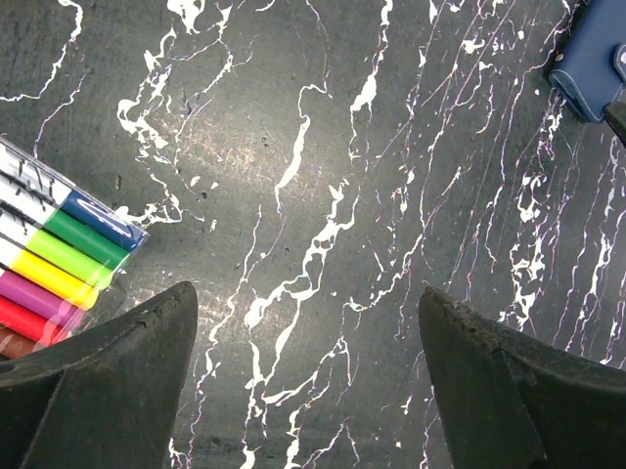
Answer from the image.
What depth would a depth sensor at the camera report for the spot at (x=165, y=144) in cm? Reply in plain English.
In this image, the depth of the spot at (x=165, y=144) is roughly 23.5cm.
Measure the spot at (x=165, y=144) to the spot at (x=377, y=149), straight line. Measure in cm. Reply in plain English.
From the spot at (x=165, y=144) to the spot at (x=377, y=149) it is 14.0cm.
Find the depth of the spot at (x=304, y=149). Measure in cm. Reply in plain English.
In this image, the depth of the spot at (x=304, y=149) is roughly 27.2cm.
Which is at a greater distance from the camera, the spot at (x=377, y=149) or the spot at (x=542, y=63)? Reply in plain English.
Between the spot at (x=377, y=149) and the spot at (x=542, y=63), the more distant from the lens is the spot at (x=542, y=63).
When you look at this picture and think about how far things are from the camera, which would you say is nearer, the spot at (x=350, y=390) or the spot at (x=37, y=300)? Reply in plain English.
Out of the spot at (x=350, y=390) and the spot at (x=37, y=300), closest to the camera is the spot at (x=37, y=300).
